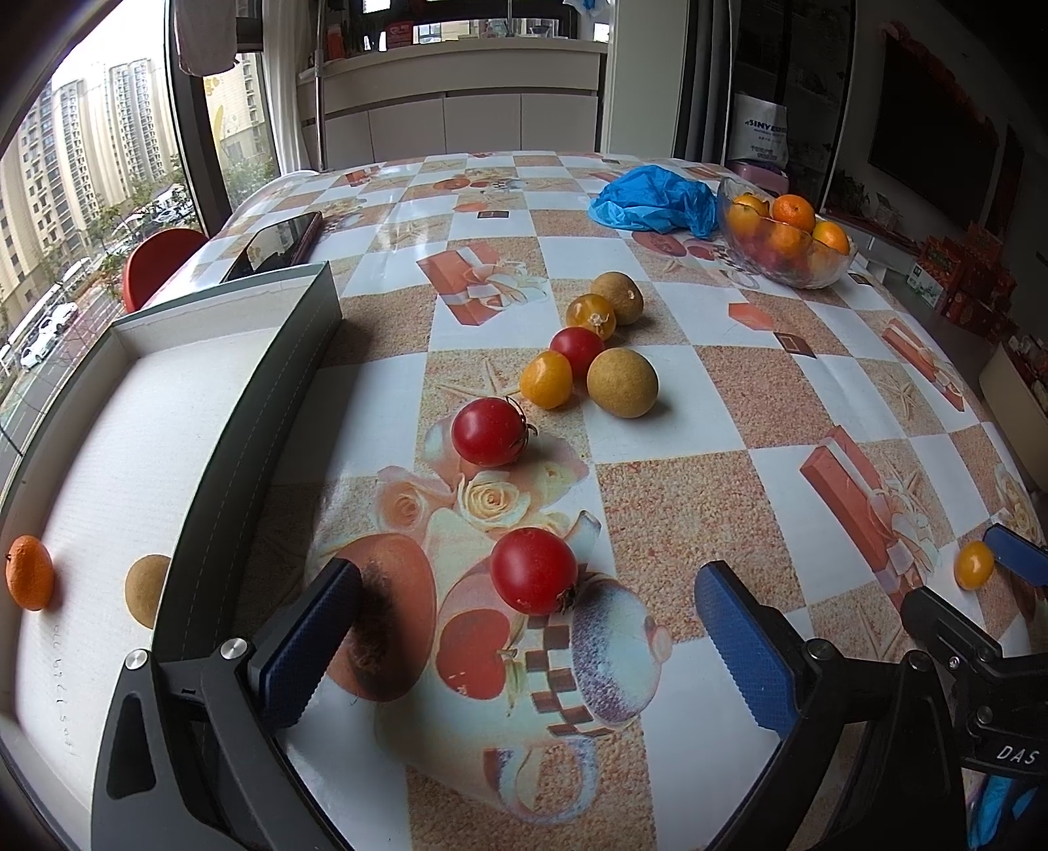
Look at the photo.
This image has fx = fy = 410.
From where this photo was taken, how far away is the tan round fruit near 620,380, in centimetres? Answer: 14.1
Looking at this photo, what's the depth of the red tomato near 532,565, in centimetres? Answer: 10.0
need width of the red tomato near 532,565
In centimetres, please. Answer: 2.4
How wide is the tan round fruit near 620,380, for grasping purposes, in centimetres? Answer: 2.7
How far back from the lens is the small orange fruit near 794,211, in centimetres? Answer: 23.3
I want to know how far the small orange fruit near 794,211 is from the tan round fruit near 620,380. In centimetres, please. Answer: 26.5
